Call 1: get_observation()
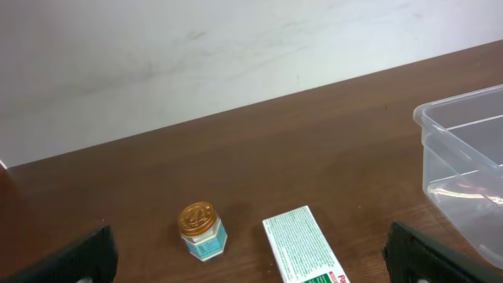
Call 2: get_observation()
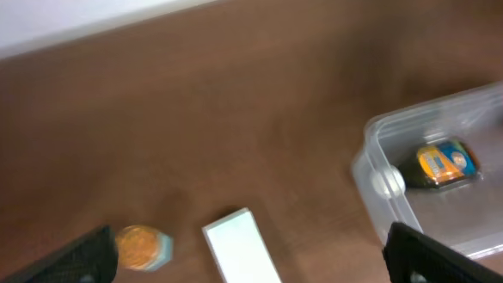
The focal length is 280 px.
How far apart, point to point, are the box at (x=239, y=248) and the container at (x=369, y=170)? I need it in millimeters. 156 mm.
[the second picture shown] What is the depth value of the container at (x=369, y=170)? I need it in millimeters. 285 mm.
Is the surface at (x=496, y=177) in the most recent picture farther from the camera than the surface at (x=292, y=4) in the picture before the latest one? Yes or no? No.
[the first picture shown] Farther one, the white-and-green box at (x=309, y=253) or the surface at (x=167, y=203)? The surface at (x=167, y=203).
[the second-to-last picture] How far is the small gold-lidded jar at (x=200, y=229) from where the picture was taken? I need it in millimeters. 277 mm.
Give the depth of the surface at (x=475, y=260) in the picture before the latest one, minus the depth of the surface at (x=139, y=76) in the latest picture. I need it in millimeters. -192 mm.
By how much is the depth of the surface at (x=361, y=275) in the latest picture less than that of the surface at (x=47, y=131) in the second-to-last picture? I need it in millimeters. 313 mm.
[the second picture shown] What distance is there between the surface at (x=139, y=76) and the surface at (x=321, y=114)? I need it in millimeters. 277 mm.
